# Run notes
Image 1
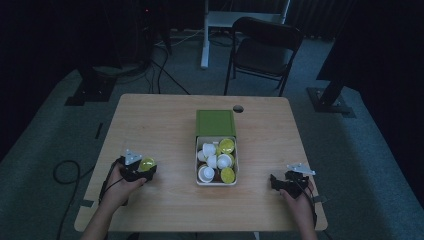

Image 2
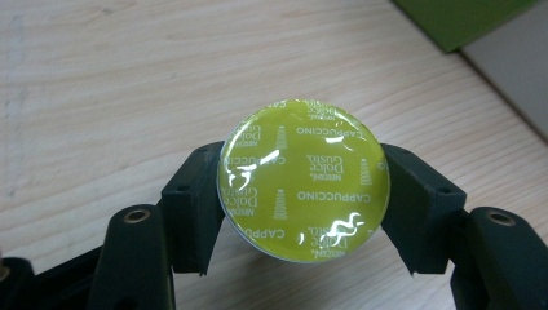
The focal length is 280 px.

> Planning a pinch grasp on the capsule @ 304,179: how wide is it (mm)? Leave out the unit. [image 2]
48
